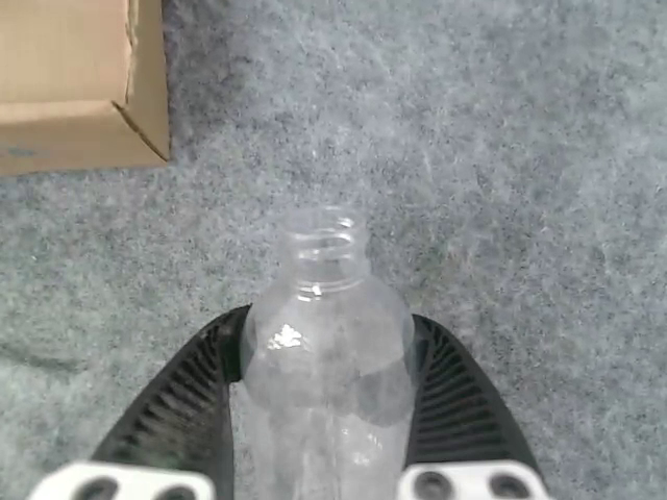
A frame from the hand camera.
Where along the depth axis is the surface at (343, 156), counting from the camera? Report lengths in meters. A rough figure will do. 0.20 m
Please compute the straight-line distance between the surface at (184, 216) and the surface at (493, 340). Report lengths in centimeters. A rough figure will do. 13 cm
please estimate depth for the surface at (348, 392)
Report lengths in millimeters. 127 mm
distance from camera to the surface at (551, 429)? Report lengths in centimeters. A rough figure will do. 19 cm
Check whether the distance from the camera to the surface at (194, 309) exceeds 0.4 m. no
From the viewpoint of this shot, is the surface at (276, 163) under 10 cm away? no
